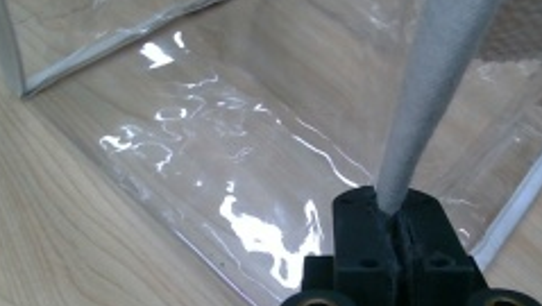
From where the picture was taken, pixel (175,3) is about 35.2cm away.
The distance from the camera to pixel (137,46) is 32.0cm.
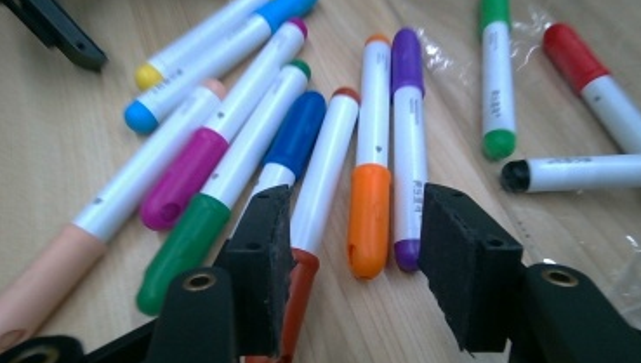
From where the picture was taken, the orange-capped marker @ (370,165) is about 16.2cm away.
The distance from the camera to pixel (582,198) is 17.8cm.
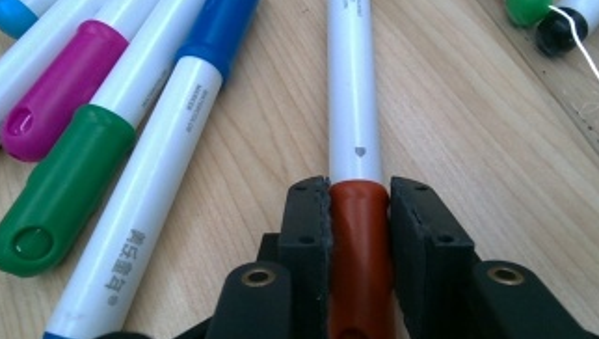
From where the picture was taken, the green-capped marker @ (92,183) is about 11.1cm away.
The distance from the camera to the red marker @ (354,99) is 10.1cm.
